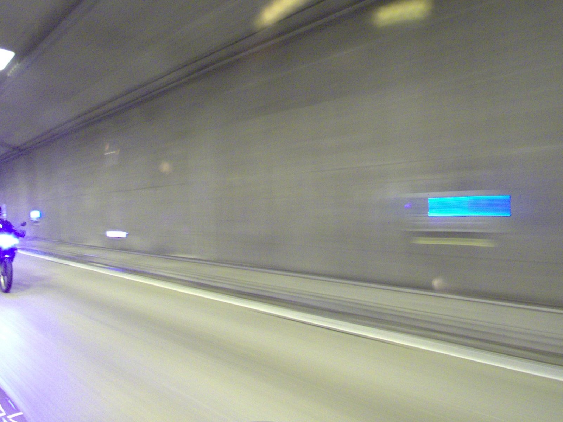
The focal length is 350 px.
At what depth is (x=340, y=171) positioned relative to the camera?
646 cm

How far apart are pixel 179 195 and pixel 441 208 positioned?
6.66 metres

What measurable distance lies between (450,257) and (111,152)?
11088 millimetres

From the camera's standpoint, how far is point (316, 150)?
22.0 ft

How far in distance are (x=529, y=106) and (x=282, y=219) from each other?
4.37 meters

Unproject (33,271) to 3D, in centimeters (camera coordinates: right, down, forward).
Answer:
(-667, 159, 915)

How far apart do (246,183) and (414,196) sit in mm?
3683

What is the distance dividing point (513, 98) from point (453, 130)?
771mm

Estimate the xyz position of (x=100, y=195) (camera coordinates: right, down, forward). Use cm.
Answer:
(-674, -55, 1271)

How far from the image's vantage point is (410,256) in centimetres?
570

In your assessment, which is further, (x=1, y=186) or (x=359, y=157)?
(x=1, y=186)

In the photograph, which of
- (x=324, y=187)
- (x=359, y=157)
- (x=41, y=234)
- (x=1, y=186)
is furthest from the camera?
(x=1, y=186)

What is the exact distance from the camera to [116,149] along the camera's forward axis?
11791 mm

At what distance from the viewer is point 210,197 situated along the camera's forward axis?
28.6 feet

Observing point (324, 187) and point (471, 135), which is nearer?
point (471, 135)

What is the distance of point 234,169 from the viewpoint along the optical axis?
812 centimetres

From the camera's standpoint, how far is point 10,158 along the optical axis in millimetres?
20698

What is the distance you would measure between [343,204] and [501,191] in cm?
239

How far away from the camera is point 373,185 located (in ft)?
20.0

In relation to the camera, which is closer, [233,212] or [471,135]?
[471,135]

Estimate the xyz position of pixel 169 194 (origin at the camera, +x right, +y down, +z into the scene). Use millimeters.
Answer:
(-3196, -444, 9842)

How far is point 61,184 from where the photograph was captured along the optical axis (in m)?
15.2

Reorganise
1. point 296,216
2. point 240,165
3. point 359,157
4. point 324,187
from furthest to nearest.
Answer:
point 240,165 → point 296,216 → point 324,187 → point 359,157
